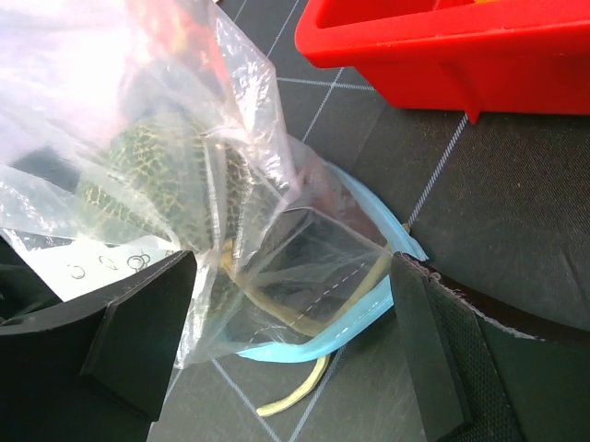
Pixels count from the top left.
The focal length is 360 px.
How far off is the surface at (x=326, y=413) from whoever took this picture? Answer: Approximately 187 millimeters.
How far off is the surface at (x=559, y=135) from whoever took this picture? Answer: Approximately 162 millimeters.
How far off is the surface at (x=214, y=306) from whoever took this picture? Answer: Approximately 165 millimeters.
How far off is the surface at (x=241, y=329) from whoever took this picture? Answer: Approximately 183 millimeters.
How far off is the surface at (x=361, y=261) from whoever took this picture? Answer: Approximately 195 millimeters.
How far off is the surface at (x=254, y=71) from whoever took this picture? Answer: Approximately 176 millimeters.
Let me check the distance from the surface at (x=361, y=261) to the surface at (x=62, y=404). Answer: Approximately 151 millimeters.
